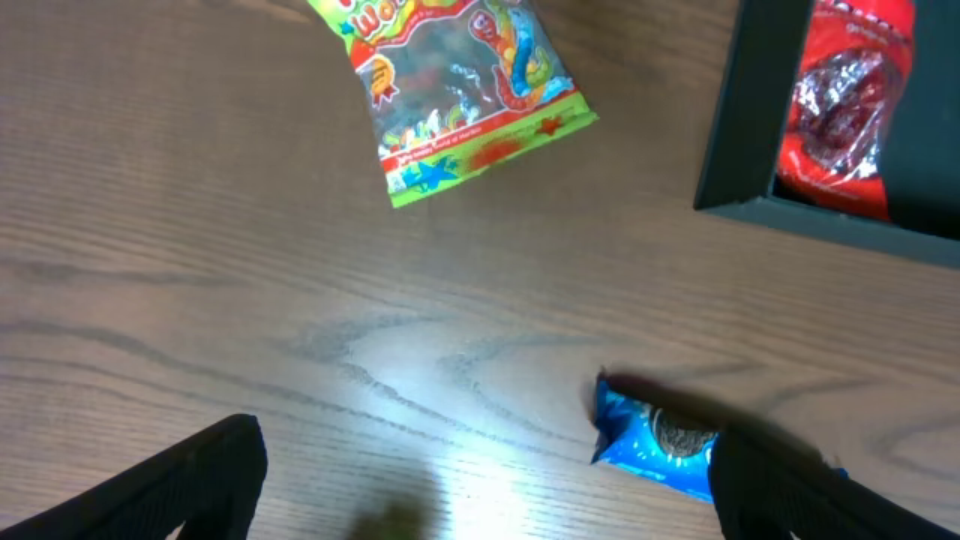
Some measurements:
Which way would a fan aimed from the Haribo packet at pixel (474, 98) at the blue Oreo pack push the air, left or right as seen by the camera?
right
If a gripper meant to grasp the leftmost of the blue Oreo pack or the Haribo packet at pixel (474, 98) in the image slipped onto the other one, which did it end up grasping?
the blue Oreo pack
